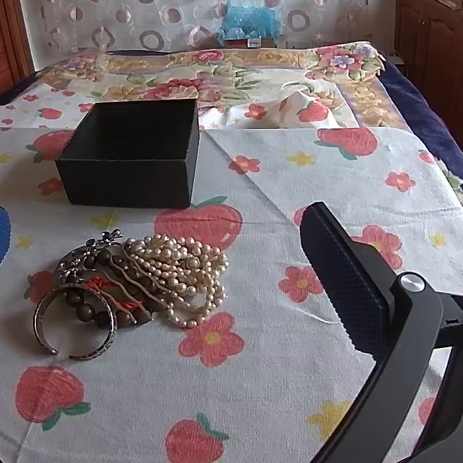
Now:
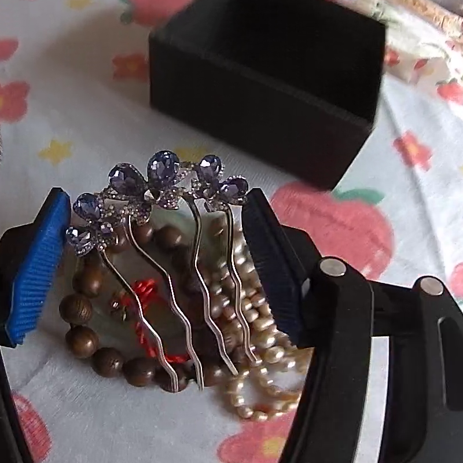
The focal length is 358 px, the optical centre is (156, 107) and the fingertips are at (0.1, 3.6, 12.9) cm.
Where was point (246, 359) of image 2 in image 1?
[169, 296]
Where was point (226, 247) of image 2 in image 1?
[132, 248]
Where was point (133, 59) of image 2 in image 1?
[51, 181]
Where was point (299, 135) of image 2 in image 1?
[150, 182]
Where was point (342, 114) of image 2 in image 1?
[165, 160]
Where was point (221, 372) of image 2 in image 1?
[160, 309]
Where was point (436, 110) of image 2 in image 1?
[259, 134]
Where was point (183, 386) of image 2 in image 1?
[141, 323]
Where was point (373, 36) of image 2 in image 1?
[186, 112]
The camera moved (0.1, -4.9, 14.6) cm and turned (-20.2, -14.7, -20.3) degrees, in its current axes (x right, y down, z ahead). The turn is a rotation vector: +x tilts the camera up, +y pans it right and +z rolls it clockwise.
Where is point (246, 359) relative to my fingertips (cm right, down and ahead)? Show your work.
In image 1: (169, 296)
Lens distortion: too large to triangulate
Estimated depth ≈ 11.7 cm
Right of the camera ≈ 3.7 cm
Down from the camera ≈ 10.4 cm
Offset = (right, down, depth) − fingertips = (3.7, 10.4, 11.7) − (0.1, 3.6, 12.9) = (3.6, 6.8, -1.2) cm
Would the fingertips close on that exact spot? no
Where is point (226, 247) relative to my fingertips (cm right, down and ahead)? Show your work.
In image 1: (132, 248)
Lens distortion: large, but it has little effect on this depth
With the camera's turn undone = (132, 248) rotated by (20.2, 14.7, 20.3) degrees = (199, 117)
Shift in y = 117 − 247 = -130 px
Pixels from centre = 117 − 107 = 10 px
Depth = (focal length × move down − pixels from centre × move ahead) ÷ shift = (358 × (-4.9) − 10 × 14.6) ÷ (-130) = (-1754.2 − 146) ÷ (-130) = -1900.2 ÷ (-130) = 14.6 cm
Right of the camera ≈ 3.1 cm
Down from the camera ≈ 6.2 cm
Offset = (right, down, depth) − fingertips = (3.1, 6.2, 14.6) − (0.1, 3.6, 12.9) = (3.0, 2.6, 1.7) cm
Would the fingertips close on that exact spot? no
